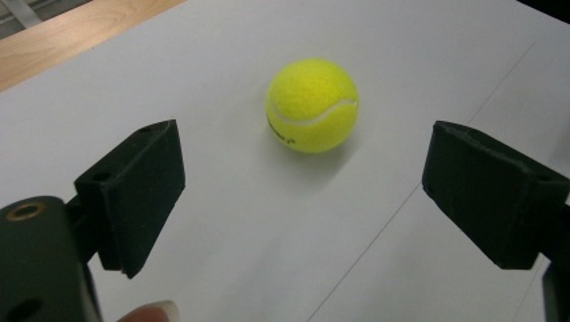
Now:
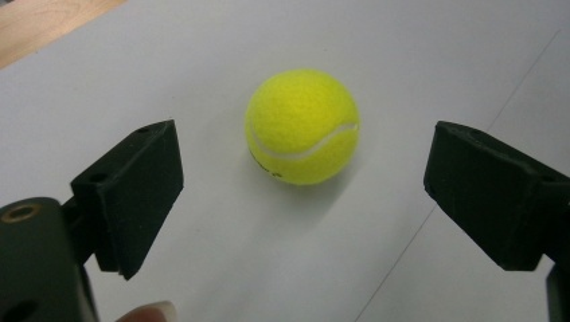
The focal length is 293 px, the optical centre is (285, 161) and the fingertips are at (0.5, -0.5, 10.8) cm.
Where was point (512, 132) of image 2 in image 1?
[491, 123]
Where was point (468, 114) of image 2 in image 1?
[453, 108]
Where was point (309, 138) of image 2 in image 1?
[318, 107]
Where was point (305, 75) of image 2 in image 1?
[316, 61]
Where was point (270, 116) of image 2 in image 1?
[288, 90]
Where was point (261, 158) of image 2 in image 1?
[279, 127]
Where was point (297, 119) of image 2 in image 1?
[309, 92]
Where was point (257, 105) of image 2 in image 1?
[277, 84]
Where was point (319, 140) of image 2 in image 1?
[326, 109]
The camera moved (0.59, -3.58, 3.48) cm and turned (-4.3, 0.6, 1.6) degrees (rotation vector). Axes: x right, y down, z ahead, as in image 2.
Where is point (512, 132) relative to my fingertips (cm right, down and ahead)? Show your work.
In image 1: (491, 123)
Lens distortion: small
Corrected for the turn = (491, 123) rotated by (4.3, -0.6, -1.6) degrees = (488, 95)
Parallax in y = 95 - 132 = -37 px
Pixels from centre = 95 - 161 = -66 px
Depth = (focal length * move down - pixels from centre * move ahead) / parallax = (293 * (-3.58) - (-66) * 3.48) / (-37) = (-1048.94 - (-229.68)) / (-37) = -819.26 / (-37) = 22.1 cm
Right of the camera ~ 17.4 cm
Down from the camera ~ -2.2 cm
Offset = (right, down, depth) - fingertips = (17.4, -2.2, 22.1) - (0.5, -0.5, 10.8) = (16.9, -1.7, 11.3) cm
Between the fingers? no
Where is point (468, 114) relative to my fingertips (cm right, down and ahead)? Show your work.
In image 1: (453, 108)
Lens distortion: small
Corrected for the turn = (453, 108) rotated by (4.3, -0.6, -1.6) degrees = (450, 81)
Parallax in y = 81 - 114 = -33 px
Pixels from centre = 81 - 161 = -80 px
Depth = (focal length * move down - pixels from centre * move ahead) / parallax = (293 * (-3.58) - (-80) * 3.48) / (-33) = (-1048.94 - (-278.4)) / (-33) = -770.54 / (-33) = 23.3 cm
Right of the camera ~ 14.7 cm
Down from the camera ~ -3.8 cm
Offset = (right, down, depth) - fingertips = (14.7, -3.8, 23.3) - (0.5, -0.5, 10.8) = (14.2, -3.3, 12.5) cm
Between the fingers? no
